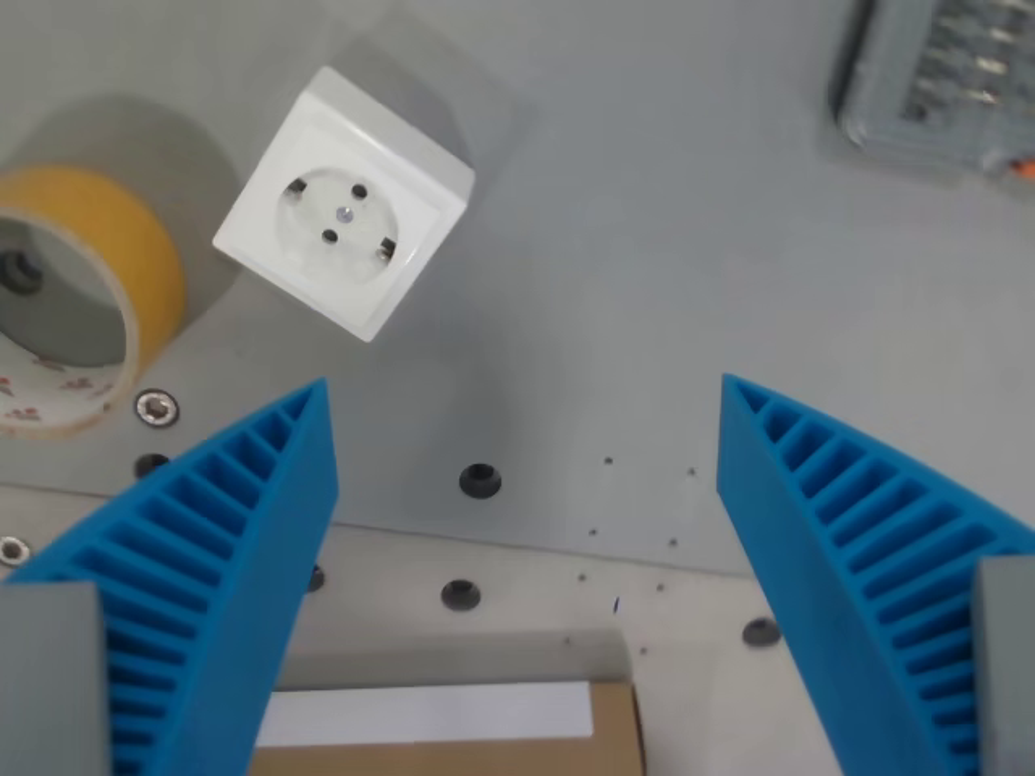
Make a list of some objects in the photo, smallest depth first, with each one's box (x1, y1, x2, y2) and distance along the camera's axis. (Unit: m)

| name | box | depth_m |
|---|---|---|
| white power socket | [213, 68, 474, 341] | 0.331 |
| yellow tape roll | [0, 167, 184, 438] | 0.335 |

